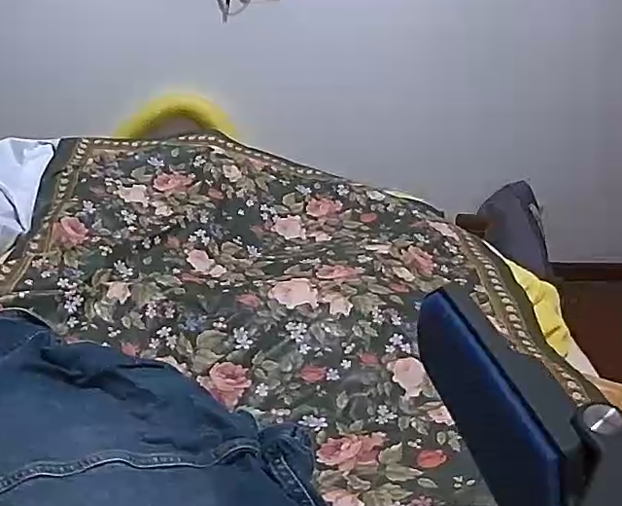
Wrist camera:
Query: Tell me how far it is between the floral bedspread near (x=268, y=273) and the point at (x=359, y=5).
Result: ~118.5 centimeters
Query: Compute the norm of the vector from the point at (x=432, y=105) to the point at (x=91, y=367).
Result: Best guess: 160.0 centimeters.
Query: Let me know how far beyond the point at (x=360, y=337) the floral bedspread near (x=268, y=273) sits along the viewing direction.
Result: Approximately 10.8 centimeters.
